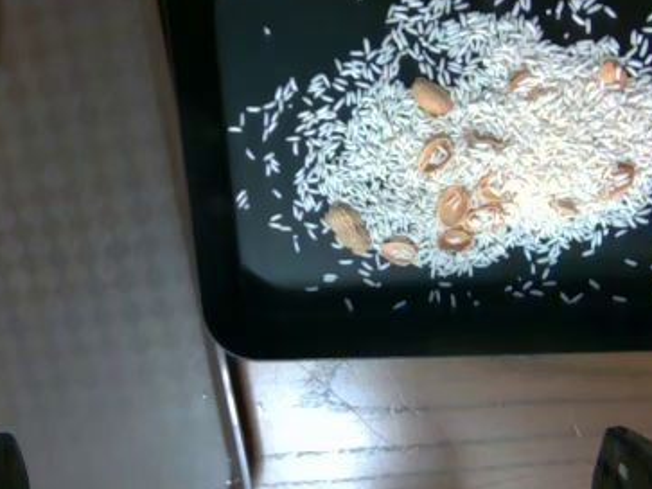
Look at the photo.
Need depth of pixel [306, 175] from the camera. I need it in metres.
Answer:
0.289
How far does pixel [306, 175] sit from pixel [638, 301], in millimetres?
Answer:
171
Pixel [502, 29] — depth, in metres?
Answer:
0.267
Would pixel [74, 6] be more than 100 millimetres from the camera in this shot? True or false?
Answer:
True
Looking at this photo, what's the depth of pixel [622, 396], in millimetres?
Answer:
298
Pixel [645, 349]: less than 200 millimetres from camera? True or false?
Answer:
False
